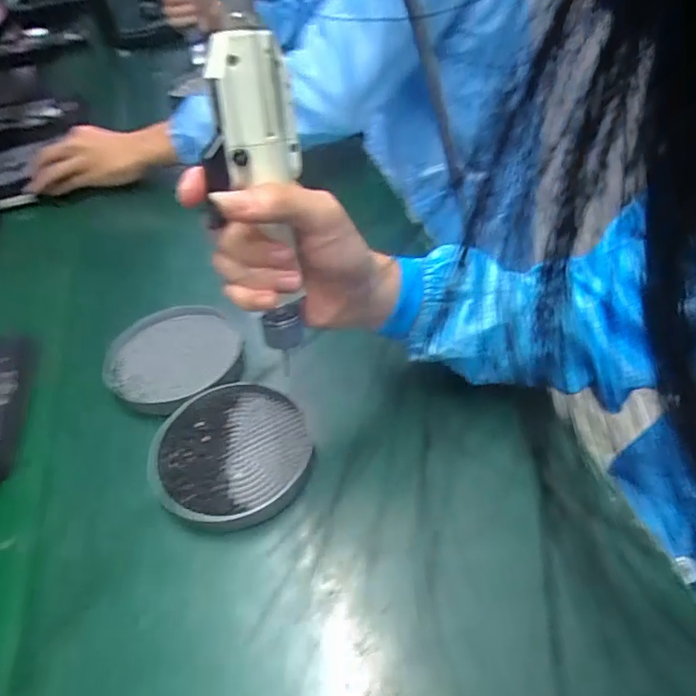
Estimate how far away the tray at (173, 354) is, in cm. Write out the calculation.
Edge pixels: (103, 361), (243, 361)
Real size ≈ 12.4 cm
Apparent size = 243 − 103 = 140 px
Focal length ≈ 510 px
Distance = focal length × real size ÷ apparent size = 510 × 12.4 ÷ 140 = 45.2 cm
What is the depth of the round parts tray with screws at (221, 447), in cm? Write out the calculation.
Edge pixels: (148, 458), (314, 458)
Real size ≈ 12.3 cm
Apparent size = 314 − 148 = 166 px
Distance = focal length × real size ÷ apparent size = 510 × 12.3 ÷ 166 = 37.8 cm
